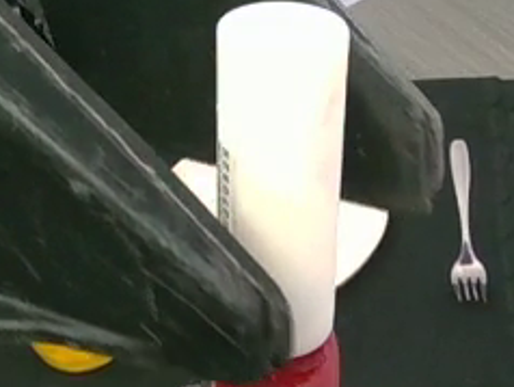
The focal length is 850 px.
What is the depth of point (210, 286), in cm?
9.1
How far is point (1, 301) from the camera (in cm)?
10.8
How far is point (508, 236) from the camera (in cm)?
67.4
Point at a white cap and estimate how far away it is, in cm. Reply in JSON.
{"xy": [281, 50], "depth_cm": 8.8}
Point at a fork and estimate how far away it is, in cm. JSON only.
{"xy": [469, 273], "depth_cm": 65.3}
